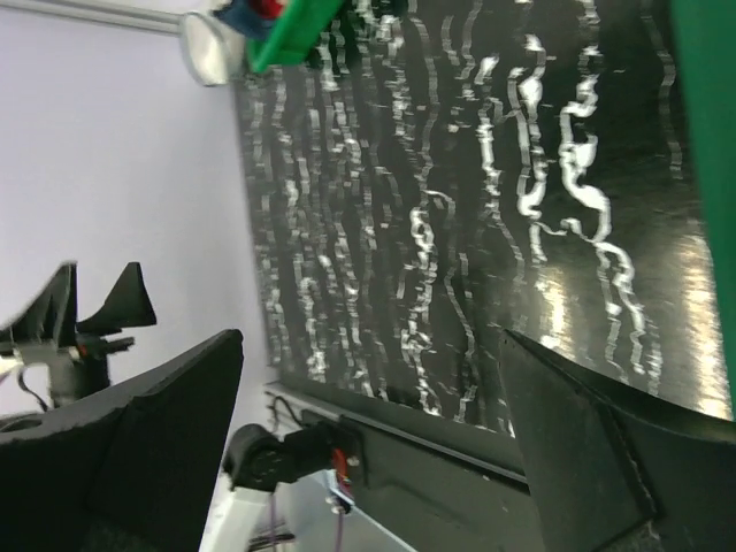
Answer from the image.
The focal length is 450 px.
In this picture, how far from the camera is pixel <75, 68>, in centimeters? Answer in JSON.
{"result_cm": 78.0}
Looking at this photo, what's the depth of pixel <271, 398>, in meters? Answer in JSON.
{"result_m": 0.893}
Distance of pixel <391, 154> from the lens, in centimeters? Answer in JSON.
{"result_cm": 45.3}
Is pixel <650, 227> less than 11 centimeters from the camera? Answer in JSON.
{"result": false}
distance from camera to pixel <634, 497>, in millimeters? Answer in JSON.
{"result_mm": 72}
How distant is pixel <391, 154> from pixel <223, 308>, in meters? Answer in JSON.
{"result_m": 0.567}
